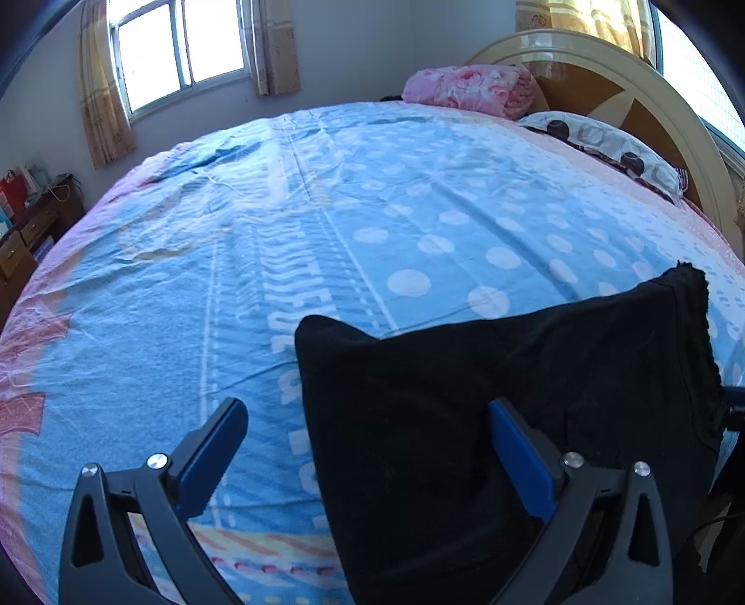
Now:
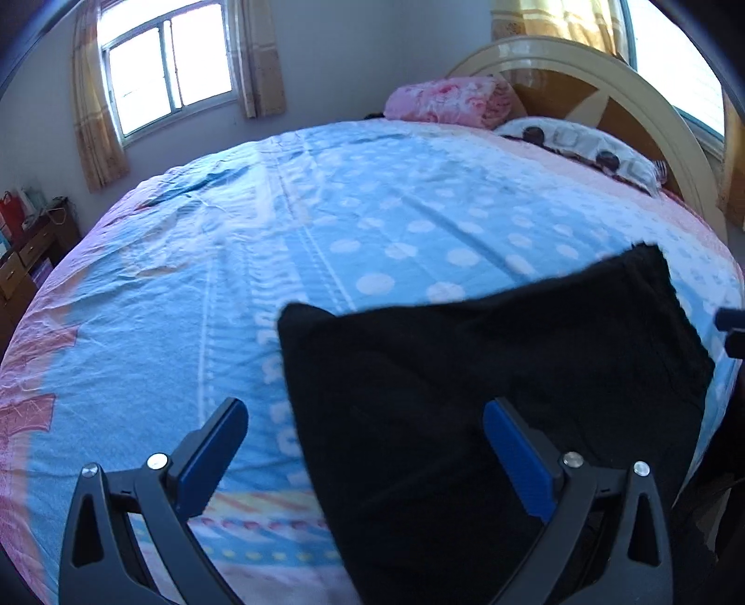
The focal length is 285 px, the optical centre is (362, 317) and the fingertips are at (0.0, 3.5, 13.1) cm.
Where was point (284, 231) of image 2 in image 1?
[300, 213]
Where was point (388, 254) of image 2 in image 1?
[421, 248]
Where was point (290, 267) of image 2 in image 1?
[308, 257]
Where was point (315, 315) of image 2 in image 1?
[340, 334]
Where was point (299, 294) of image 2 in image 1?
[320, 291]
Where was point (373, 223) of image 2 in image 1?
[401, 210]
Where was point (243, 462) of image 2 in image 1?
[259, 499]
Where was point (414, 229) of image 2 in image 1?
[447, 220]
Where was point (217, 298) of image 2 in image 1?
[222, 290]
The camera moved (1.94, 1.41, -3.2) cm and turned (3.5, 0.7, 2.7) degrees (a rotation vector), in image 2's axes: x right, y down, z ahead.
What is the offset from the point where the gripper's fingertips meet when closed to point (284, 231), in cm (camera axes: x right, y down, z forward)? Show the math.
Same point in image 1: (300, 213)
Lens distortion: small
Without the rotation = (300, 213) rotated by (-3.5, -0.7, -2.7) degrees = (293, 235)
Parallax in x = 293 - 284 = 9 px, too small to triangulate
Depth ≈ 32.1 cm
Right of the camera ≈ -9.4 cm
Down from the camera ≈ -10.3 cm
From the fingertips = (right, down, depth) - fingertips = (-9.4, -10.3, 32.1) - (0.0, 3.5, 13.1) = (-9.4, -13.8, 19.0) cm
Is that point where the fingertips would close? no
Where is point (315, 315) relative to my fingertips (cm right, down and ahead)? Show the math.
Same point in image 1: (340, 334)
Lens distortion: small
Without the rotation = (340, 334) rotated by (-3.5, -0.7, -2.7) degrees = (338, 353)
Parallax in y = 353 - 315 = 38 px
Pixels from centre = 353 - 317 = 36 px
Depth = (focal length * move down - pixels from centre * move ahead) / parallax = (285 * 1.41 - 36 * (-3.2)) / 38 = (401.85 - (-115.2)) / 38 = 517.05 / 38 = 13.6 cm
Right of the camera = (x - centre x) * depth / focal length = (315 - 362) * 13.6 / 285 = -2.2 cm
Down from the camera = (y - centre y) * depth / focal length = (315 - 317) * 13.6 / 285 = -0.1 cm
From the fingertips = (right, down, depth) - fingertips = (-2.2, -0.1, 13.6) - (0.0, 3.5, 13.1) = (-2.2, -3.6, 0.5) cm
Is that point where the fingertips would close? no
